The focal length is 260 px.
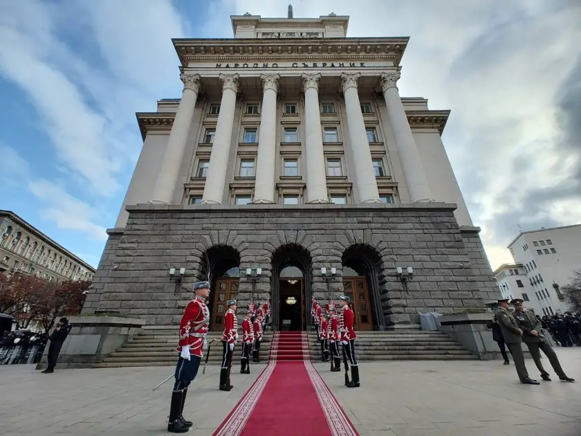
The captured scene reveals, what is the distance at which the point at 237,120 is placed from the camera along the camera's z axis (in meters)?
25.0

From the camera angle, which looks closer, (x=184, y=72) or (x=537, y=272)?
(x=184, y=72)

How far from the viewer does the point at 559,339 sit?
1773 centimetres

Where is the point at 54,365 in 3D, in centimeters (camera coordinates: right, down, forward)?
(-928, 582, 1024)

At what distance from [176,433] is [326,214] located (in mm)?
14991

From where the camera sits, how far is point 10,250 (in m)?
47.9

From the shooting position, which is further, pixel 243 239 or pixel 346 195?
pixel 346 195

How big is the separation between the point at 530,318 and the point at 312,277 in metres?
10.9

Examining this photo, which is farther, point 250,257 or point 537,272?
point 537,272

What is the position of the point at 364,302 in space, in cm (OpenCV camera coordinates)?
(496, 570, 1750)

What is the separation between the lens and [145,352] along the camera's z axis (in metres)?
11.6

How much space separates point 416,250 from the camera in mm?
16656

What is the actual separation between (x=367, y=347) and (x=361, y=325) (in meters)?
5.17

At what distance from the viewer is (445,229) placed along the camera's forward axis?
1736cm

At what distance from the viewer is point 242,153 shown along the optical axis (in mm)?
22766

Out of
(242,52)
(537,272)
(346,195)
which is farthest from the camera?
(537,272)

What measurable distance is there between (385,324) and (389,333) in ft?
7.82

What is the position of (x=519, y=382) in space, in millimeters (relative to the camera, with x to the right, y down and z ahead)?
(5657, 4065, 6434)

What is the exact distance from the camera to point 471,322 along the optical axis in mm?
11602

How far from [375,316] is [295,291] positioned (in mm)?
5902

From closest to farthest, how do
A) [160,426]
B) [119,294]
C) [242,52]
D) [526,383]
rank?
[160,426]
[526,383]
[119,294]
[242,52]

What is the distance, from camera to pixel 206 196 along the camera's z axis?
18.5m

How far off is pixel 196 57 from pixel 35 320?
47.4m
